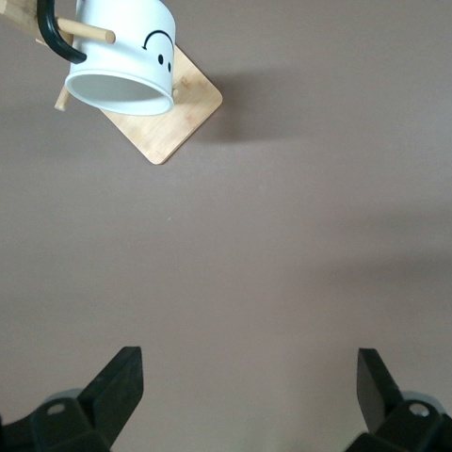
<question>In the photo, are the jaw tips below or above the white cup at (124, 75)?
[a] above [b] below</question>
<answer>[b] below</answer>
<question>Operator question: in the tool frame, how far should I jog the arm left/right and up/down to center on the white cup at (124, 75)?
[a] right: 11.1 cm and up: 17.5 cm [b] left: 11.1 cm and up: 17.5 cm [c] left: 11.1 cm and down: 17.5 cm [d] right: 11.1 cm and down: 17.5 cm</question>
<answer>[b] left: 11.1 cm and up: 17.5 cm</answer>
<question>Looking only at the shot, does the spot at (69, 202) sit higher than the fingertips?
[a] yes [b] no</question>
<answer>[a] yes</answer>
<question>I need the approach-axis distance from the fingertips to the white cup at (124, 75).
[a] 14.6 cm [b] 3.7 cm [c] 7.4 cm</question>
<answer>[a] 14.6 cm</answer>
